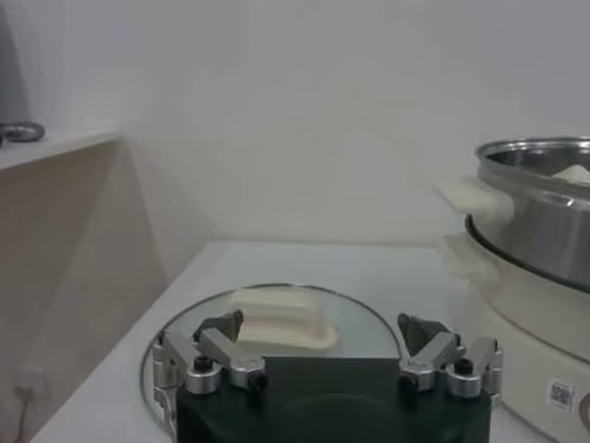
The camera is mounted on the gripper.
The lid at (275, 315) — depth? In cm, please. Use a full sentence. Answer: The lid at (275, 315) appears at a camera distance of 41.5 cm.
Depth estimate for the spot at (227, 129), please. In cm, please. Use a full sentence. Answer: Seen from the camera, the spot at (227, 129) lies at a depth of 69.4 cm.
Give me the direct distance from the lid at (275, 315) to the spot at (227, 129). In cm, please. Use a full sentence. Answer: The segment joining the lid at (275, 315) and the spot at (227, 129) has a length of 39.2 cm.
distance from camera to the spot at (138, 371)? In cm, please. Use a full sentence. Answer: The camera is separated from the spot at (138, 371) by 42.3 cm.
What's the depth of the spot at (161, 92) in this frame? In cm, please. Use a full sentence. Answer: The estimated depth of the spot at (161, 92) from the camera is 69.3 cm.
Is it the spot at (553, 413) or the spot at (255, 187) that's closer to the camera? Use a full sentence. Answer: Between the spot at (553, 413) and the spot at (255, 187), the one closer to the camera is the spot at (553, 413).
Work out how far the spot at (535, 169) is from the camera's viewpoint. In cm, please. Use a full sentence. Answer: The distance from the camera to the spot at (535, 169) comes out to 43.5 cm.
